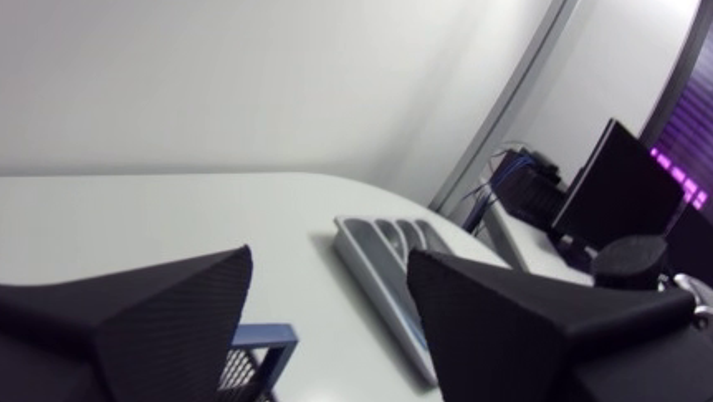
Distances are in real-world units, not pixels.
Q1. What's the as-the-crow-flies distance from the point at [114, 248] to the point at [287, 138]?
A1. Approximately 18.4 inches

Q2. please estimate depth for the point at [81, 191]
A2. Approximately 19.3 inches

Q3. From the camera, how far is the point at [197, 373]?
A3. Approximately 2.8 inches

Q4. depth from camera for the point at [114, 248]
A4. Approximately 17.9 inches

Q5. Does the point at [287, 138] appear closer to the camera than the point at [15, 258] in this picture?
A5. No

